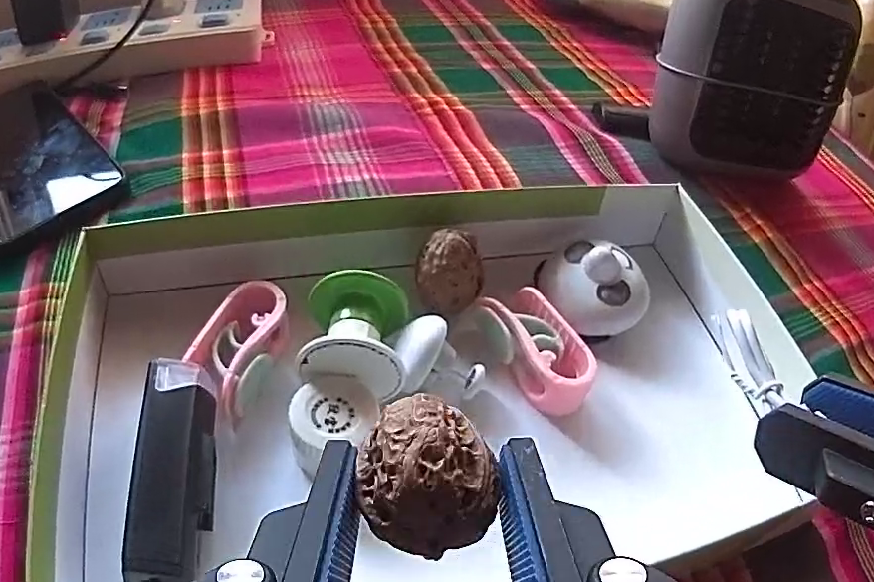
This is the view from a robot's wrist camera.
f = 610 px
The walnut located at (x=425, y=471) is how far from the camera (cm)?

10.3 centimetres.

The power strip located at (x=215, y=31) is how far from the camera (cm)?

34.2 centimetres.

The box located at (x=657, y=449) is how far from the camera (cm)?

19.6 centimetres.

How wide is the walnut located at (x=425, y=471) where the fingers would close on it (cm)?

2.8 centimetres.

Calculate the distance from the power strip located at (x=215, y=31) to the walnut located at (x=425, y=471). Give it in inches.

13.3 inches.

